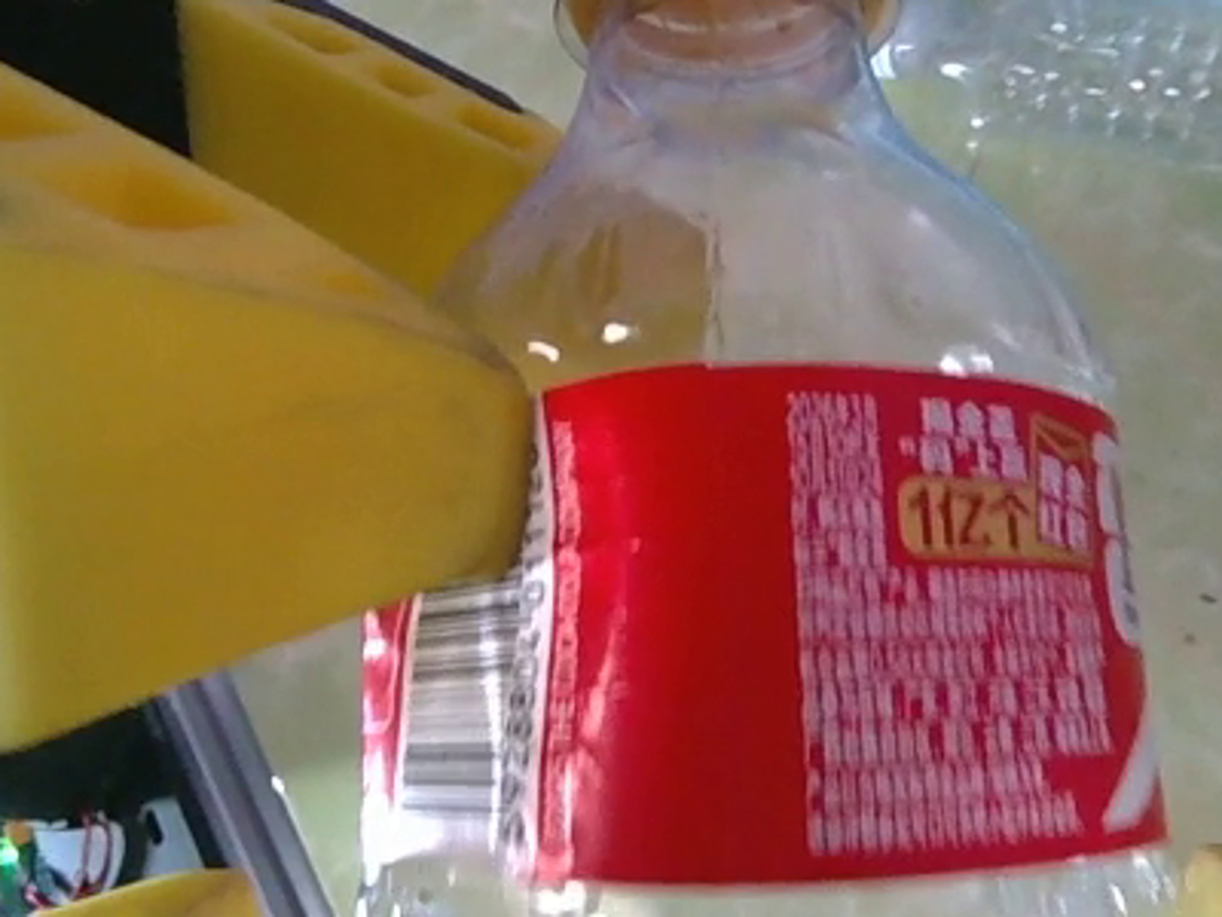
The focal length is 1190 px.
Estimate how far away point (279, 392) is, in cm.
7.3
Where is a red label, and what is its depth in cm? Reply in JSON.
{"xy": [832, 637], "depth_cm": 7.1}
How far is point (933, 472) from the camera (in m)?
0.075
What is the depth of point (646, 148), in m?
0.095
